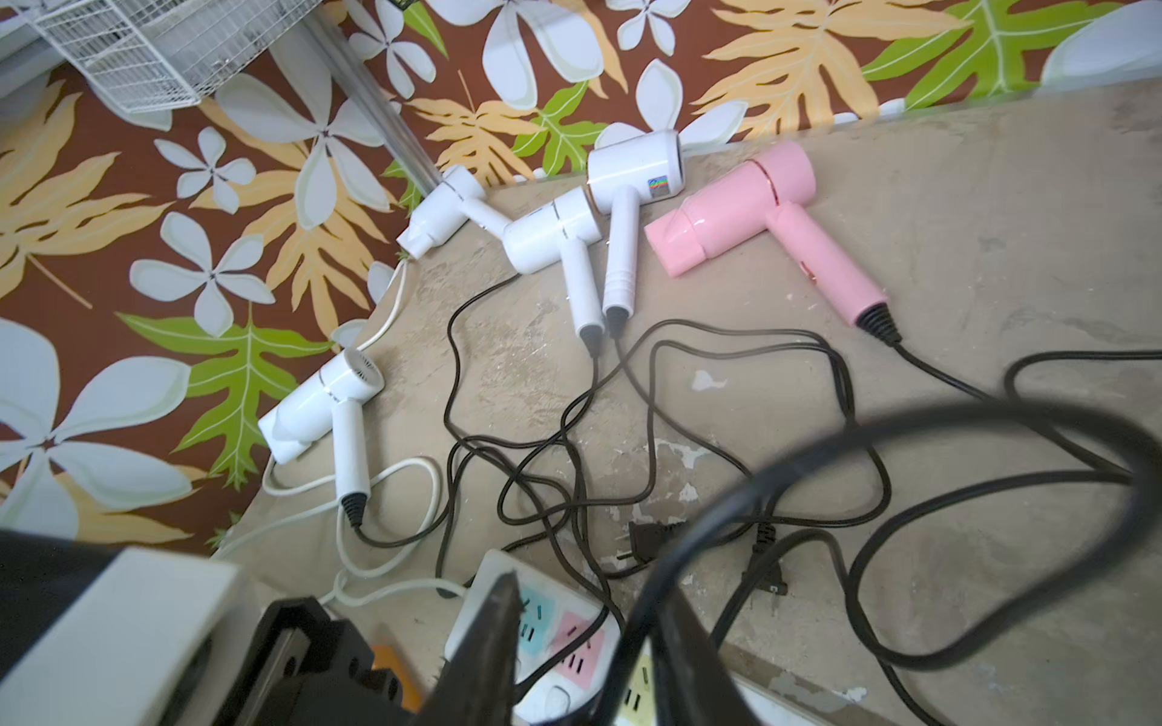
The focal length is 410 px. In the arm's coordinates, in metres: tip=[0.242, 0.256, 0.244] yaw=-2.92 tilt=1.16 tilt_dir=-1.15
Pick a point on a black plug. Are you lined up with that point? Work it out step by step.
Black plug: at (772, 583)
Where the gripper would land if lowered straight down: (724, 662)
Gap right in the picture ≈ 0.040 m
Gap up in the picture ≈ 0.038 m
Picture right, in the arm's axes = (cos(yaw), sin(yaw)) = (cos(-2.92), sin(-2.92)) = (-0.976, -0.220)
Picture up, in the arm's axes = (-sin(yaw), cos(yaw)) = (0.220, -0.976)
Move = gap right × picture right + gap up × picture up = 0.040 × (-0.976, -0.220) + 0.038 × (0.220, -0.976) = (-0.031, -0.046) m
New position = tip + move = (0.242, 0.256) + (-0.031, -0.046) = (0.211, 0.210) m
Distance to move = √((-0.031)² + (-0.046)²) = 0.055 m
Lined up (within 0.02 m)? 0.055 ≥ 0.02, so no
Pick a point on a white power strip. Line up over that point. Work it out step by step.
White power strip: at (558, 611)
Where the gripper would land if lowered straight down: (724, 662)
Gap right in the picture ≈ -0.105 m
Gap up in the picture ≈ 0.028 m
Picture right, in the arm's axes = (cos(yaw), sin(yaw)) = (cos(-2.92), sin(-2.92)) = (-0.976, -0.220)
Picture up, in the arm's axes = (-sin(yaw), cos(yaw)) = (0.220, -0.976)
Move = gap right × picture right + gap up × picture up = -0.105 × (-0.976, -0.220) + 0.028 × (0.220, -0.976) = (0.109, -0.004) m
New position = tip + move = (0.242, 0.256) + (0.109, -0.004) = (0.351, 0.252) m
Distance to move = √(0.109² + (-0.004)²) = 0.109 m
Lined up already (within 0.02 m)? 0.109 ≥ 0.02, so no
